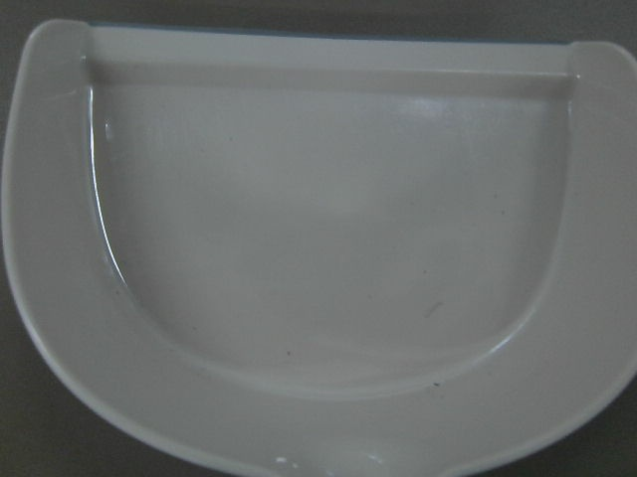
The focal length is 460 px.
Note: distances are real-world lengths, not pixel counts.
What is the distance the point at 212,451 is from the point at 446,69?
0.627 feet

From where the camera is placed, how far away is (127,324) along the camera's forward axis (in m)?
0.197

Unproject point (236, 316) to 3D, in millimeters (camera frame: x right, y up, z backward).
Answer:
(-36, -33, -204)

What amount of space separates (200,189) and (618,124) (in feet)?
0.640

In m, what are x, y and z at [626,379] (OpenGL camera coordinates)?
(0.117, -0.053, -0.175)

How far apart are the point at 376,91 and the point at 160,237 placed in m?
0.121

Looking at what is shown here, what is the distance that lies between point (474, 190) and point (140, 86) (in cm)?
16.3

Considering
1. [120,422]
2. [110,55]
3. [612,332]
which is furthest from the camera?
[110,55]

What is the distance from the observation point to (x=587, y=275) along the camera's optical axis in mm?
207

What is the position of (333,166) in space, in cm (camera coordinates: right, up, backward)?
(0.7, 3.5, -21.5)

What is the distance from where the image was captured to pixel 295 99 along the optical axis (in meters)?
0.218

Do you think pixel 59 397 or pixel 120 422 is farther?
pixel 59 397

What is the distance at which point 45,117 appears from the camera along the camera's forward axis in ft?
0.668

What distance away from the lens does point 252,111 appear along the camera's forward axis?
0.709 ft

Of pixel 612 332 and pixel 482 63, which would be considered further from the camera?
pixel 482 63

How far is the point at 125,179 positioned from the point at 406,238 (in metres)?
0.131

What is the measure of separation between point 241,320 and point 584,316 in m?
0.148

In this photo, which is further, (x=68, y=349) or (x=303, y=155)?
(x=303, y=155)

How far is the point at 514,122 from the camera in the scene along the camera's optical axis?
0.730 ft

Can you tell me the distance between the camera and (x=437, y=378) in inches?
7.82

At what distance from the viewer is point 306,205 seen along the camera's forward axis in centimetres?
21.2

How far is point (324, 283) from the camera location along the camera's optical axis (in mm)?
208

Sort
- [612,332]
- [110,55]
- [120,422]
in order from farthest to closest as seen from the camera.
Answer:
1. [110,55]
2. [612,332]
3. [120,422]
